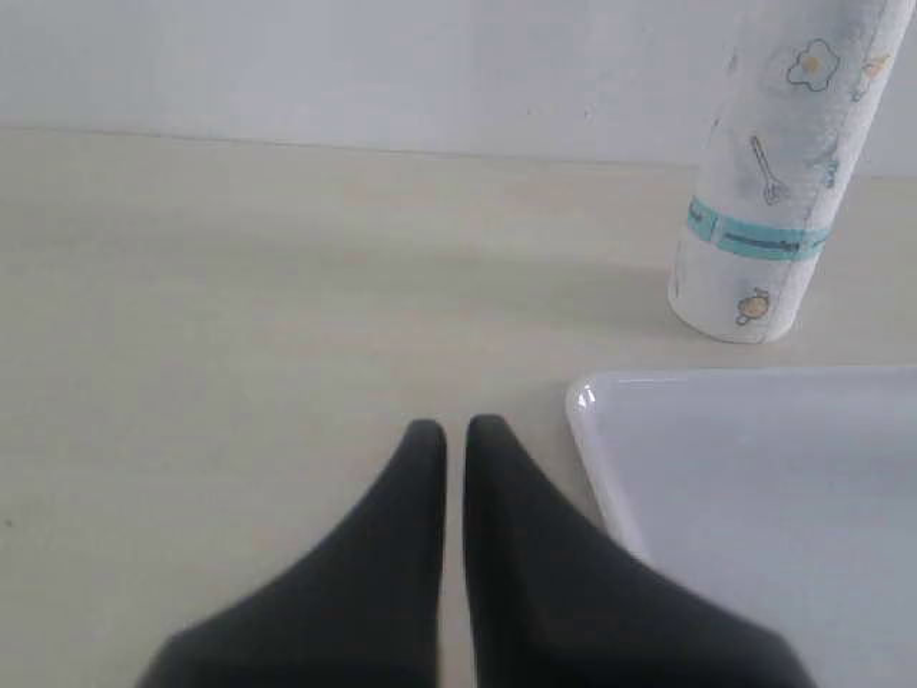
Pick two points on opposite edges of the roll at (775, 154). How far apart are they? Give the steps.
Physical size: about 8.1 cm
Opposite edges: (710, 130), (848, 182)
Size in pixels = sqrt((848 - 710)^2 + (182 - 130)^2) = 147 px
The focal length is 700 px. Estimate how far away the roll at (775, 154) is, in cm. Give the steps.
Depth = focal length * physical size / size in pixels = 700 * 8.1 / 147 = 38.6 cm
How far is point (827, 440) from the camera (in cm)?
36.3
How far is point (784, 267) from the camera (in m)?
0.414
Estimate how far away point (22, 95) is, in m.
0.633
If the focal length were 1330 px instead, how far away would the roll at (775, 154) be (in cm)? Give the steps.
Depth = focal length * physical size / size in pixels = 1330 * 8.1 / 147 = 73.3 cm
